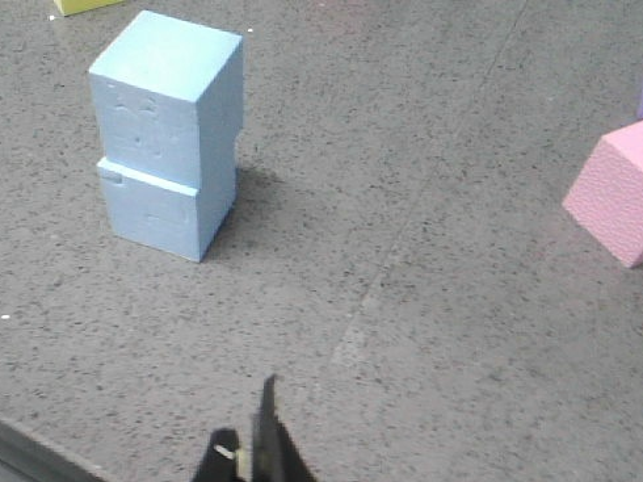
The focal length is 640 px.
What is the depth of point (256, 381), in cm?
35.3
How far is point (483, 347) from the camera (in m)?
0.366
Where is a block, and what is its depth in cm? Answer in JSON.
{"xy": [614, 197], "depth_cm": 38.9}
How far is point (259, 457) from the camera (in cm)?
10.0
